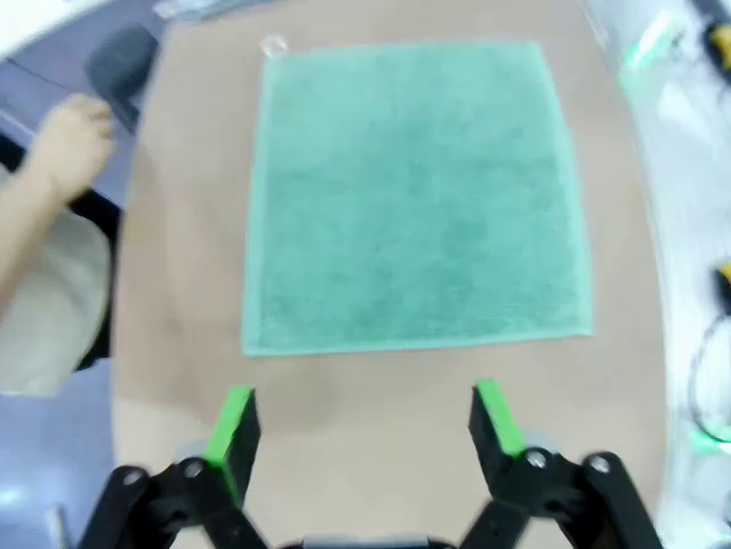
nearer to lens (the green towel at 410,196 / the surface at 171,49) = green towel at 410,196
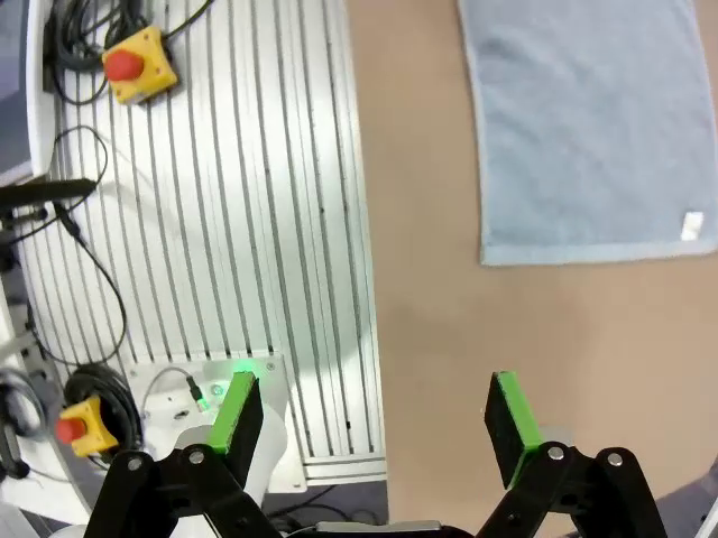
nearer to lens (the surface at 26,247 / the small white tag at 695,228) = small white tag at 695,228
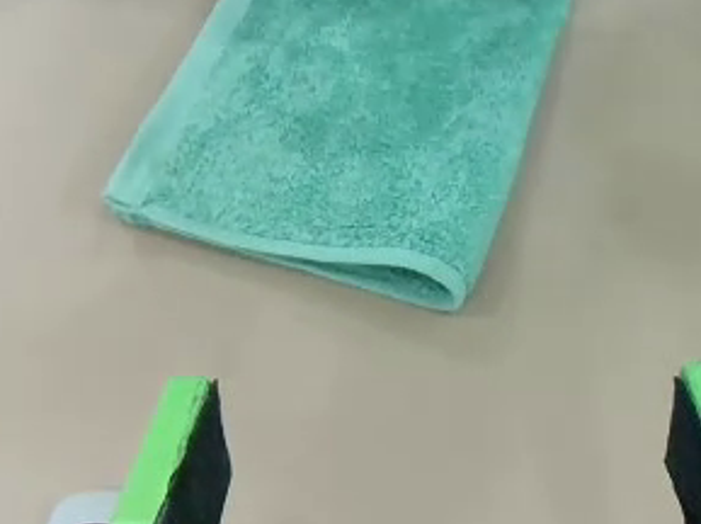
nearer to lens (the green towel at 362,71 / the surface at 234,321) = surface at 234,321
